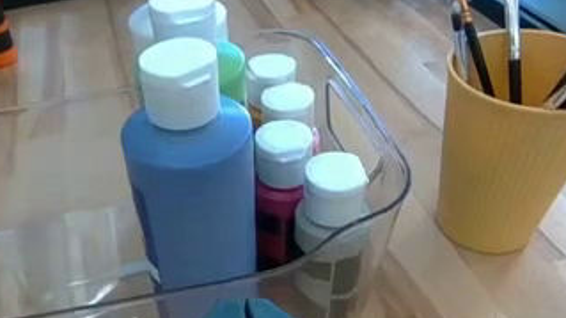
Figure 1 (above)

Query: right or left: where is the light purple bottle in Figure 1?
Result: Left.
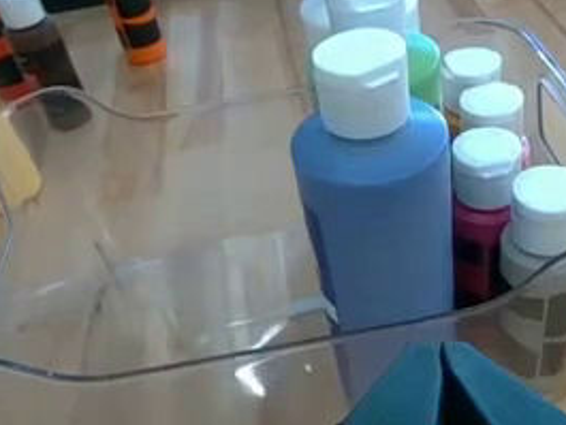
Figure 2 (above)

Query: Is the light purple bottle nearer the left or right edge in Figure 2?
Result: Right.
